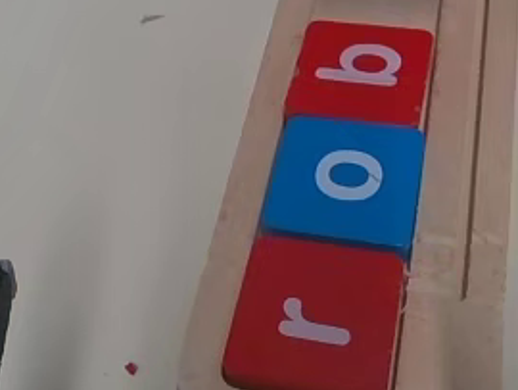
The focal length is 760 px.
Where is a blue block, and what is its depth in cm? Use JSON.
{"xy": [346, 175], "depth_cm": 15.0}
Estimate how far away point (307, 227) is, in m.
0.144
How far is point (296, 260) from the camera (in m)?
0.141
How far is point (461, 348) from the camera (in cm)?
13.2
